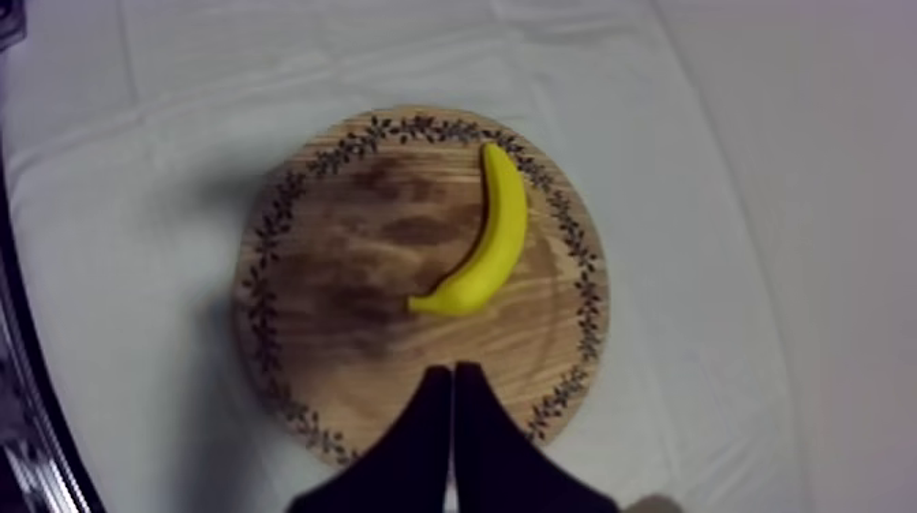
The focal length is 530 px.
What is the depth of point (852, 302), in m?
0.472
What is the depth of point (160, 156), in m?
0.354
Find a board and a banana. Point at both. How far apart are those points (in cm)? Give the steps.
Board: at (343, 273), depth ≈ 39.4 cm
Banana: at (479, 253), depth ≈ 40.6 cm
Gap in the image plane ≈ 10.4 cm
Depth gap = 40.6 - 39.4 = 1.2 cm
Distance = √(gap in the image plane² + depth gap²) = √(10.4² + 1.2²) = 10.5 cm
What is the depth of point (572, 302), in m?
0.448
